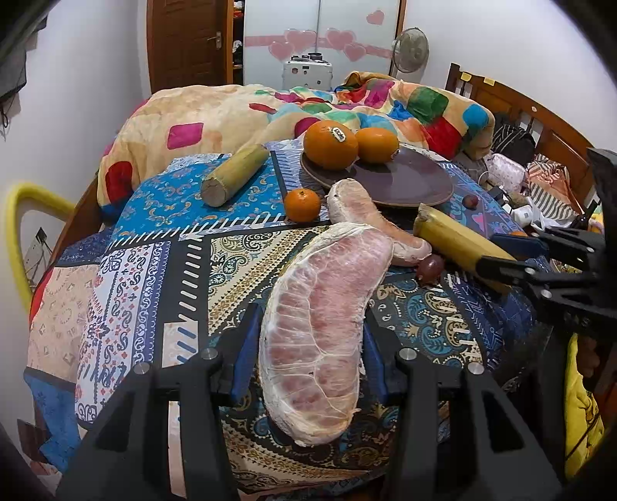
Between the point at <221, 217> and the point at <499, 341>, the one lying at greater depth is the point at <221, 217>.
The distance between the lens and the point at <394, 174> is 0.290 m.
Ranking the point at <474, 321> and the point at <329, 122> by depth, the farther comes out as the point at <329, 122>.
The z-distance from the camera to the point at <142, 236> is 0.195 m.
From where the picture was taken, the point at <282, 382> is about 0.088 m away.
